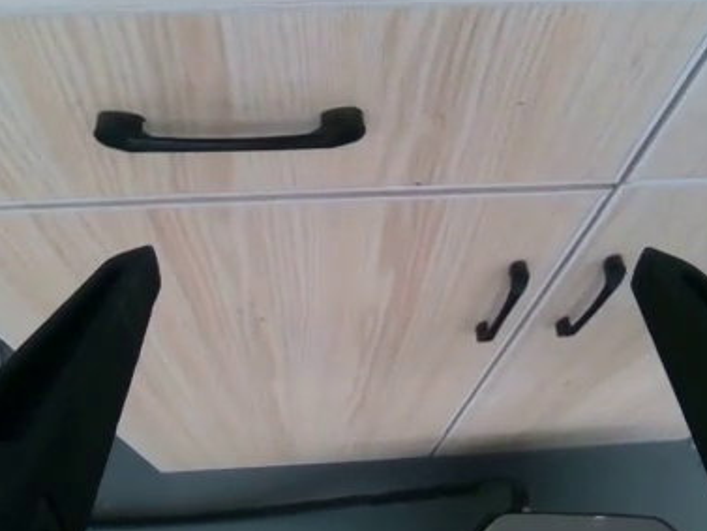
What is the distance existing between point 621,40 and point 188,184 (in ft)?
0.745

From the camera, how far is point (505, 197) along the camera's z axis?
1.244ft

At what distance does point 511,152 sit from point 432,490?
757mm

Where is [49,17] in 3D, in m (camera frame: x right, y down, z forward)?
(-0.118, -0.096, 0.246)

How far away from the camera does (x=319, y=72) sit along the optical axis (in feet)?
0.928

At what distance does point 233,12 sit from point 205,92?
4.7 centimetres

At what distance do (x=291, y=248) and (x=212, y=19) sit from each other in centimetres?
18.0

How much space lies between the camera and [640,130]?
334mm

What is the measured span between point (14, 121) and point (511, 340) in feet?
1.435

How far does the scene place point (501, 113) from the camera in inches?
12.38

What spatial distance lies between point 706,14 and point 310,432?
2.142ft

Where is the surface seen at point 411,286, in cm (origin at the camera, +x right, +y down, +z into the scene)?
(4.5, 1.6, 46.9)

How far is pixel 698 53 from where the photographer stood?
290 millimetres

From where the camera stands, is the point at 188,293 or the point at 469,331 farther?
the point at 469,331

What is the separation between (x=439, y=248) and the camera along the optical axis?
42.5cm

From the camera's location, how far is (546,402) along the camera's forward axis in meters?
0.763

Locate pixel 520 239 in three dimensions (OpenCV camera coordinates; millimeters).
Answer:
(113, -18, 420)

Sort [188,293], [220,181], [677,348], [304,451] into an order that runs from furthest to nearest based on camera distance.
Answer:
1. [304,451]
2. [188,293]
3. [220,181]
4. [677,348]

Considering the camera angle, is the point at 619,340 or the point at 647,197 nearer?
the point at 647,197

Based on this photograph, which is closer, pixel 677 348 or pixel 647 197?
pixel 677 348

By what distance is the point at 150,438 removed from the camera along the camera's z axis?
0.766 metres

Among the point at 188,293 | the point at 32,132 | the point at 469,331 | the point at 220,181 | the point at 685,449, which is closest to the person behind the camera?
the point at 32,132

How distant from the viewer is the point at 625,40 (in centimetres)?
28.0
